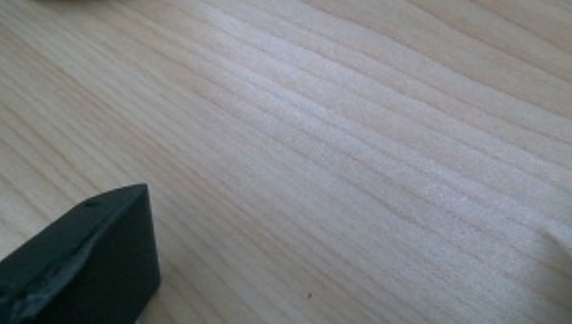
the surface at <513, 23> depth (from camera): 15.4 centimeters
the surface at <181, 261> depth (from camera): 13.6 centimeters
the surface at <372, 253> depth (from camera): 12.8 centimeters
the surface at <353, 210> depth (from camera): 13.5 centimeters
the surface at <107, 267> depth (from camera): 7.7 centimeters
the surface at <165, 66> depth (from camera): 16.9 centimeters
